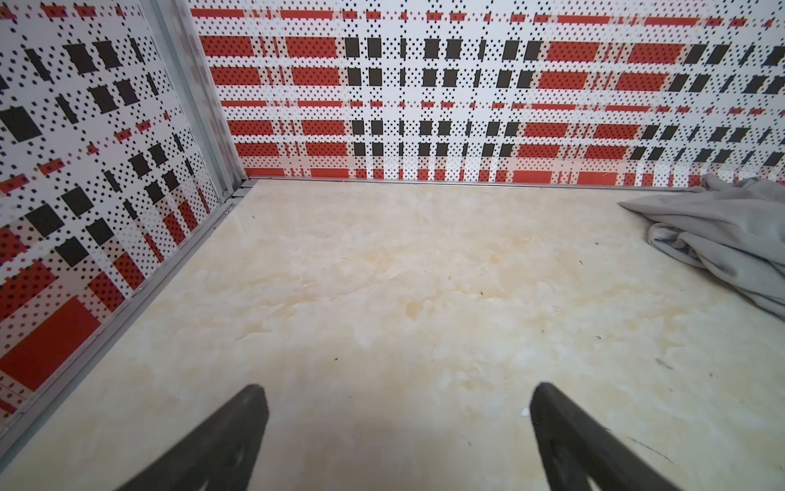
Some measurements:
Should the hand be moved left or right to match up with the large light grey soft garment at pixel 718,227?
Going by the photo, right.
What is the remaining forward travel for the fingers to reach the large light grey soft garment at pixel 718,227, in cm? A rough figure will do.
Roughly 20 cm.
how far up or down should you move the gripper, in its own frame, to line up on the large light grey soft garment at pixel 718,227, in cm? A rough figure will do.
Go 3 cm down.
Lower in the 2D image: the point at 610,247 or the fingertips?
In the 2D image, the fingertips appear lower than the point at 610,247.
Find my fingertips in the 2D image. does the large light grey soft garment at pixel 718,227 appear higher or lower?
In the 2D image, the large light grey soft garment at pixel 718,227 appears higher than the fingertips.
